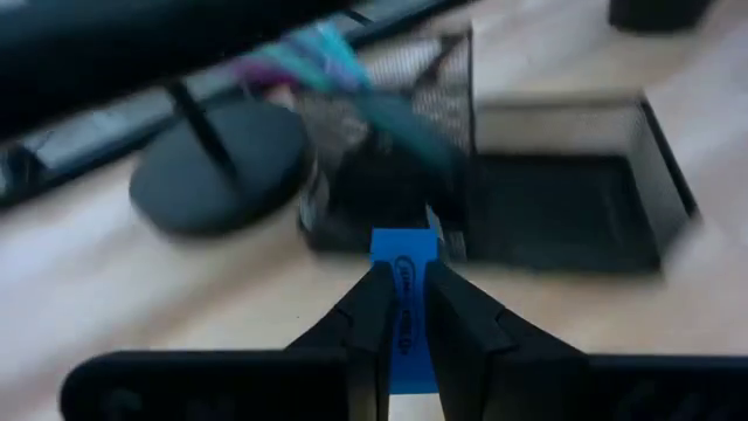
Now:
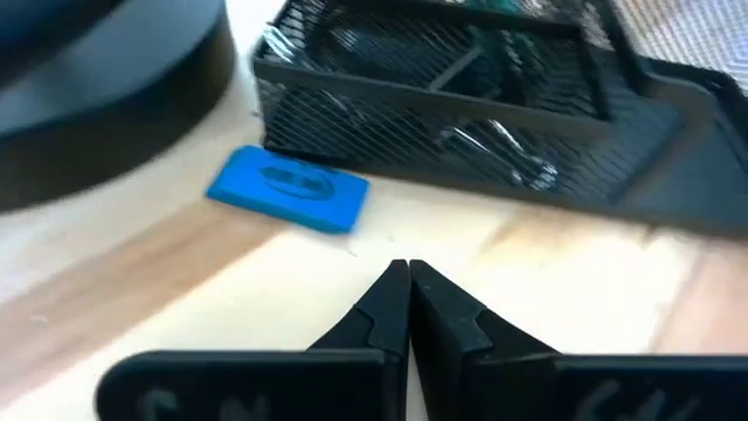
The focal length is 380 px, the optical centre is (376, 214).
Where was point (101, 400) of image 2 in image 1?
on the gripper
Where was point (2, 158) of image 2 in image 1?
[235, 223]
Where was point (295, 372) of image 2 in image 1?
on the gripper
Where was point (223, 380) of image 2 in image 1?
on the gripper
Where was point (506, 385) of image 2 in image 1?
on the gripper
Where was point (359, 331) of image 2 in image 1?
on the gripper
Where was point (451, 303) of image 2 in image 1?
on the gripper
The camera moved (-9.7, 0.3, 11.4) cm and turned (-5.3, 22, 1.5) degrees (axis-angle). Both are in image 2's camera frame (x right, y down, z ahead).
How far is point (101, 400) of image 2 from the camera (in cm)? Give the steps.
Match in image 1: it moves with the camera, so can't triangulate
Depth by eye ≈ 3.5 cm
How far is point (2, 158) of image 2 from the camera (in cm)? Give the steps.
Match in image 1: (235, 223)
Lens distortion: small
Without the rotation = (235, 223) rotated by (5.3, -22, -1.5) degrees = (29, 192)
Disparity in y = 192 - 158 = 34 px
Pixels from centre = 192 - 214 = -22 px
Depth = (focal length × move down - pixels from centre × move ahead) / disparity = (380 × 0.3 - (-22) × 11.4) / 34 = (114 - (-250.8)) / 34 = 364.8 / 34 = 10.7 cm
